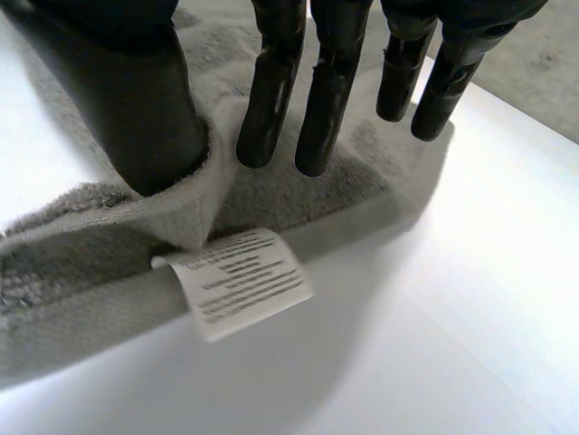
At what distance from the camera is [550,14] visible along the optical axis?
1.661 feet

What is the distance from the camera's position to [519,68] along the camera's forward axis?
0.549 metres

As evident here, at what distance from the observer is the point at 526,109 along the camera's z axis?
55.9 centimetres

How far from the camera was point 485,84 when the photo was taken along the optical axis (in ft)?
1.920

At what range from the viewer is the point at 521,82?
55.3 centimetres

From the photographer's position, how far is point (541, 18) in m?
0.514
